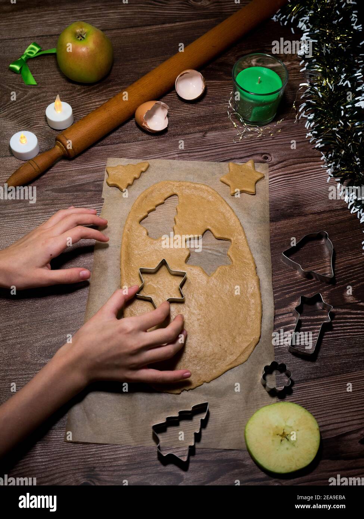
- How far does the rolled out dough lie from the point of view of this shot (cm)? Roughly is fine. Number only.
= 70
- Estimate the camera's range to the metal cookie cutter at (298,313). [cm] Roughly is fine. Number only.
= 69
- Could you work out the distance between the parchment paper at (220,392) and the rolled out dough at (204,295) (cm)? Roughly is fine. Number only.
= 11
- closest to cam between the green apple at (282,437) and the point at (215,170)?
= green apple at (282,437)
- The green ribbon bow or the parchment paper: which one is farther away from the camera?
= green ribbon bow
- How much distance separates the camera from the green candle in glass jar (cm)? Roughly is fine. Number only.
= 73
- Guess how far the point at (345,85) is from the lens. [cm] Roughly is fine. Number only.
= 72
